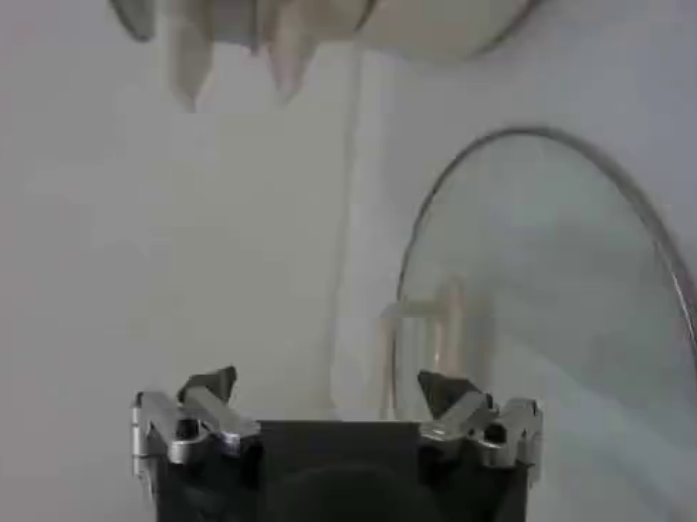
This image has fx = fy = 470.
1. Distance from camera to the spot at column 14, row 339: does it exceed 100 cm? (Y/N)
N.
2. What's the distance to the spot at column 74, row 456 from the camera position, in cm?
Roughly 67.2 cm.
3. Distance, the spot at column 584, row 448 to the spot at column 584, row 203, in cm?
The distance is about 11.8 cm.
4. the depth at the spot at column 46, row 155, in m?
About 0.546 m.
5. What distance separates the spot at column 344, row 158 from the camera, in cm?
Depth: 63.3 cm.
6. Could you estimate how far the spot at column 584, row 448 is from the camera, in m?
About 0.236 m from the camera.
